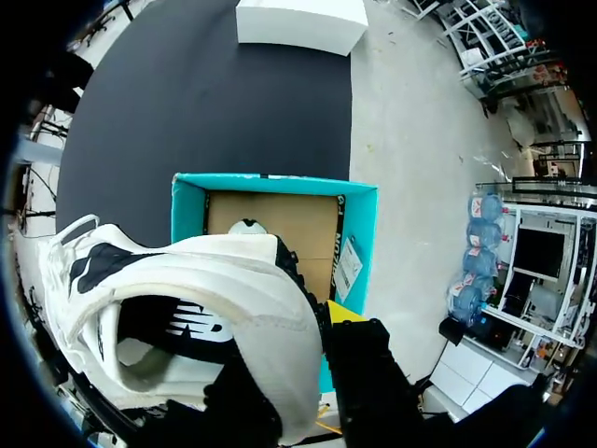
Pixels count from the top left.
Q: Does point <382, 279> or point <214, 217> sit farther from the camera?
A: point <382, 279>
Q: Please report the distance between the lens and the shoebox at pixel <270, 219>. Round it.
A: 38 cm
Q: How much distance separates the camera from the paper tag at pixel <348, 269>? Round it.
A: 34 cm
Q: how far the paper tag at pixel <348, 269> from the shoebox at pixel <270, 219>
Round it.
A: 18 cm
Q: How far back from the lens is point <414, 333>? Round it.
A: 159 cm
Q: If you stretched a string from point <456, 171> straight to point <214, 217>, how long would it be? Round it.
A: 209 cm
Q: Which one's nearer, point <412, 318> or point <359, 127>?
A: point <359, 127>
